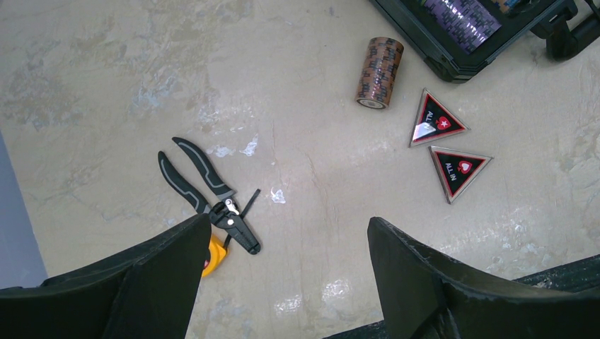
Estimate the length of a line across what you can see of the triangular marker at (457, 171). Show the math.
Real size ≈ 5.9 cm
Edges: (451, 203), (461, 152)
Apparent size = √((461 - 451)² + (203 - 152)²) = 52 px
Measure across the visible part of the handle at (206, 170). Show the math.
Real size ≈ 9.4 cm
Edges: (182, 138), (228, 198)
Apparent size = √((228 - 182)² + (198 - 138)²) = 76 px
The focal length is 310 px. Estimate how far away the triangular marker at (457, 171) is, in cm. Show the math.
Depth = focal length · real size / apparent size = 310 · 5.9 / 52 = 35.2 cm
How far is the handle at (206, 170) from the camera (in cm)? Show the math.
Depth = focal length · real size / apparent size = 310 · 9.4 / 76 = 38.3 cm
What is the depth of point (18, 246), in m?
0.413
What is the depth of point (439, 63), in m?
0.322
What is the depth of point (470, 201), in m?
0.350
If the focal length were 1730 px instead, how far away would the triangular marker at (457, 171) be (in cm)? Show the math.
Depth = focal length · real size / apparent size = 1730 · 5.9 / 52 = 196.3 cm
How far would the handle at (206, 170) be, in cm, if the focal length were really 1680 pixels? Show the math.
Depth = focal length · real size / apparent size = 1680 · 9.4 / 76 = 207.8 cm
